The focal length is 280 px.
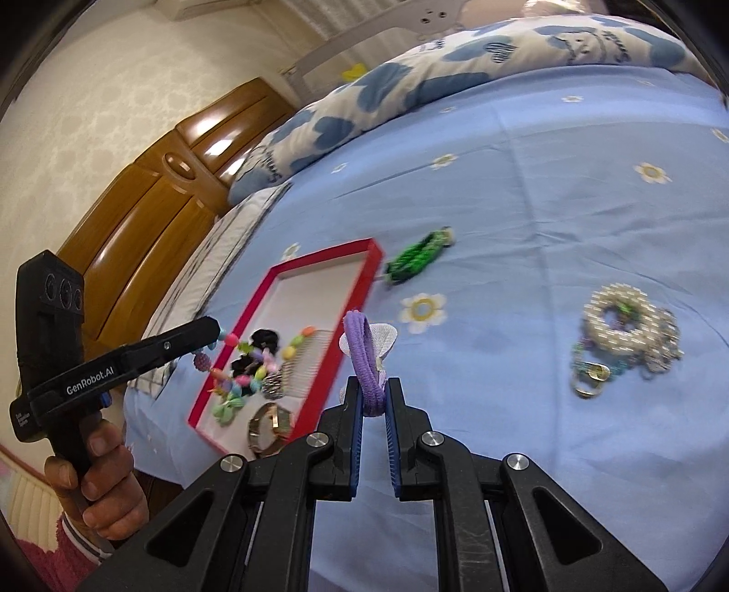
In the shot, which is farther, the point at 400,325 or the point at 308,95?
the point at 308,95

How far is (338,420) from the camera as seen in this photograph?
88mm

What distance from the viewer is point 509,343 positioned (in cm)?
18.9

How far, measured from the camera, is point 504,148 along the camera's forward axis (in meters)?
0.336

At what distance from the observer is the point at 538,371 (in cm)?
16.3

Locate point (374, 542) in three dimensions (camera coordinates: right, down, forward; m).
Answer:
(0.003, 0.153, 0.142)

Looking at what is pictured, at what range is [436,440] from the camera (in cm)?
7.8

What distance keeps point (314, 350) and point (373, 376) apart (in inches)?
7.74

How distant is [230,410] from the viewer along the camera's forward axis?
297 mm

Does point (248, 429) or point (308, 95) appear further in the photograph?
point (308, 95)

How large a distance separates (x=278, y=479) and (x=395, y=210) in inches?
15.15

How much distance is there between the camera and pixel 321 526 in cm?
16.5

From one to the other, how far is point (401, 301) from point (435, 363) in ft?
0.272

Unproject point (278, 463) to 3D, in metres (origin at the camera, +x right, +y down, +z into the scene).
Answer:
(-0.025, 0.041, 0.066)

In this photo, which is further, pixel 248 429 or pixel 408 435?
pixel 248 429

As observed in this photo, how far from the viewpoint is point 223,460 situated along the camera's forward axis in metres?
0.064

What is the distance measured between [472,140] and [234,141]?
124.1cm
